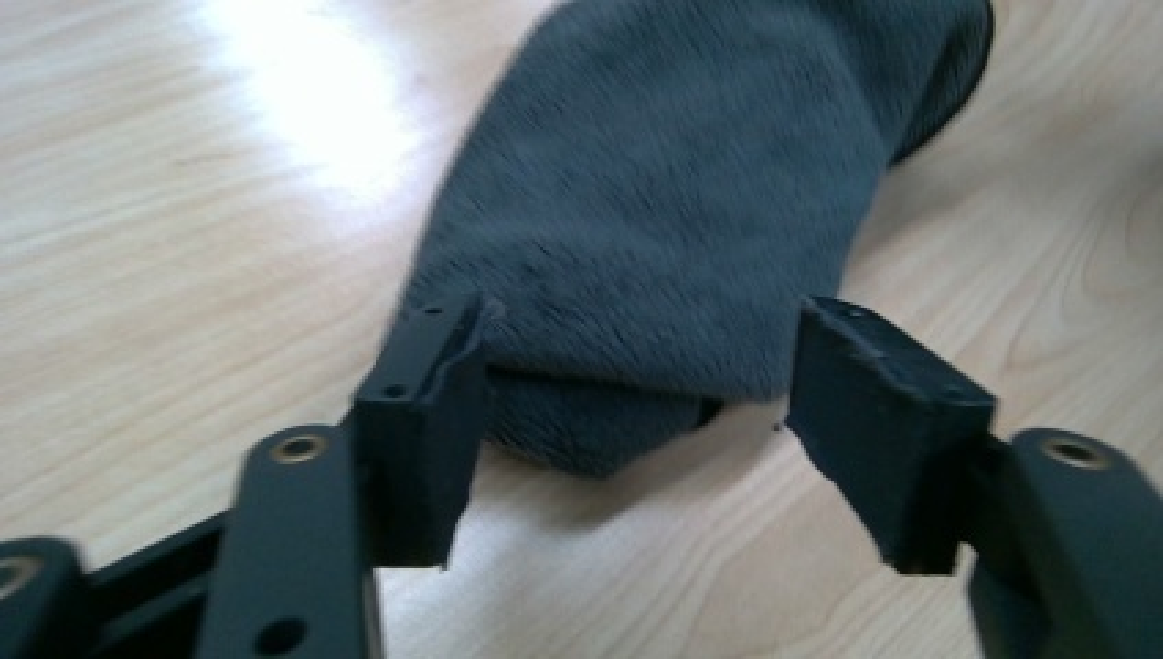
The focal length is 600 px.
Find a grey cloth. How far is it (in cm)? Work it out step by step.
Location: (692, 130)
Edges: (505, 74), (838, 282)
Apparent size = √((838 − 505)² + (282 − 74)²) = 393 px
Physical size ≈ 10.8 cm
Depth = focal length × physical size / apparent size = 600 × 10.8 / 393 = 16.5 cm
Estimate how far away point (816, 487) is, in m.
0.152
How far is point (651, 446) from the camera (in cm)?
14.7
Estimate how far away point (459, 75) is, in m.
0.249
